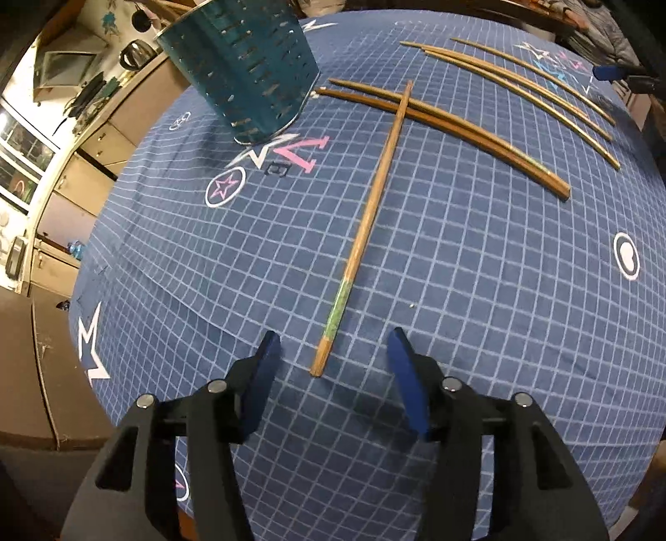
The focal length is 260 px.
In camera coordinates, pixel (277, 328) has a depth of 5.5 in.
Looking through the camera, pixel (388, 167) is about 5.9 in away.
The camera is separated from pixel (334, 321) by 5.2 in.
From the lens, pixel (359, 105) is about 7.2 in away.
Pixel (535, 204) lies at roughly 4.8 in from the camera.
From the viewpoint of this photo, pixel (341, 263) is 5.6 in away.
